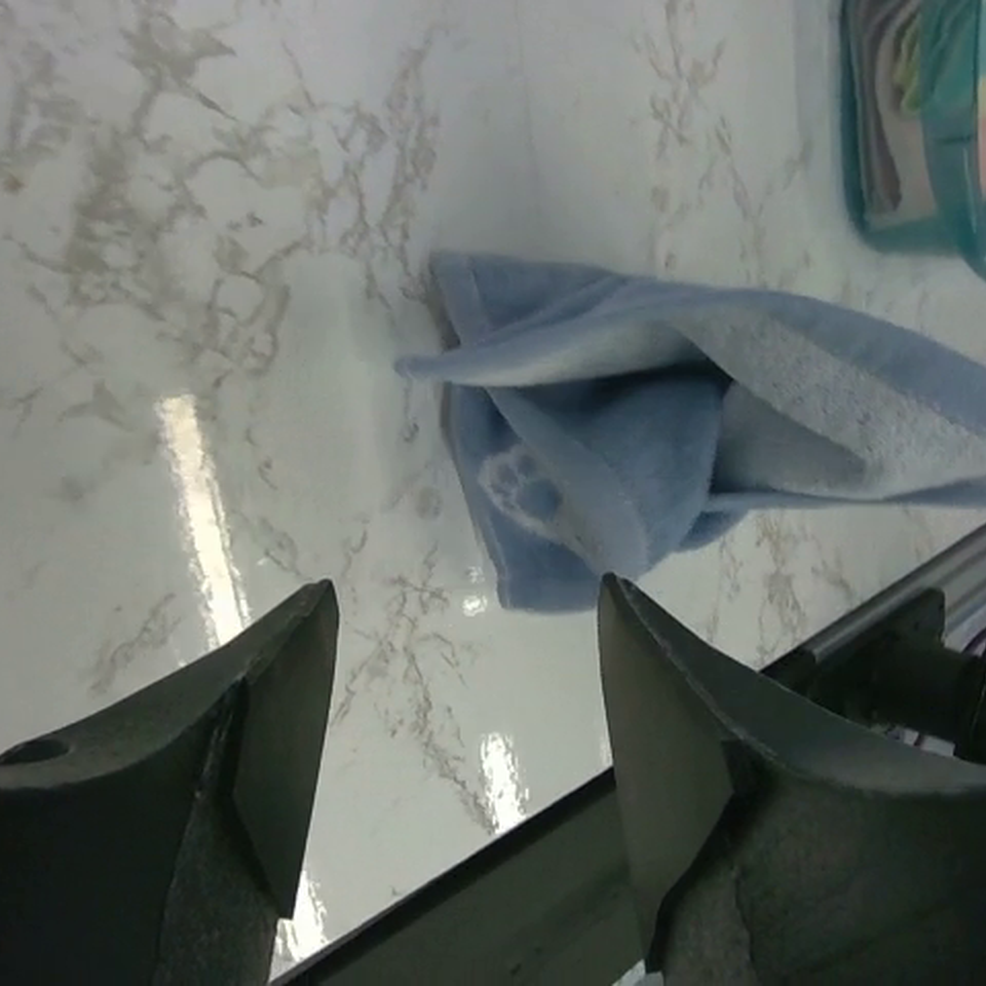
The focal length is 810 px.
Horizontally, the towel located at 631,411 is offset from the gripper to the right.
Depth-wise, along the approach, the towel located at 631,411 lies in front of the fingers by 4 in.
